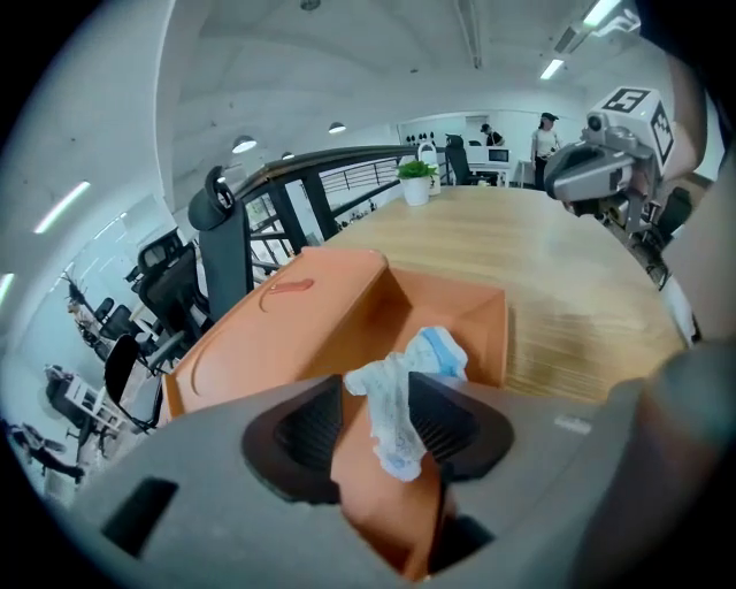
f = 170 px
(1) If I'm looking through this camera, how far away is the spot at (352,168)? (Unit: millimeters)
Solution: 6306 millimeters
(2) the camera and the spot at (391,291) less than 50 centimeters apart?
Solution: yes
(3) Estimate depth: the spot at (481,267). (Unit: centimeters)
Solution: 25.8 centimeters
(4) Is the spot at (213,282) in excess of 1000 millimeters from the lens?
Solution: no
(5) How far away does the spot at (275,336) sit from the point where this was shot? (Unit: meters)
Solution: 0.143 meters
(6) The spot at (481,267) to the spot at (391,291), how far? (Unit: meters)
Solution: 0.164 meters
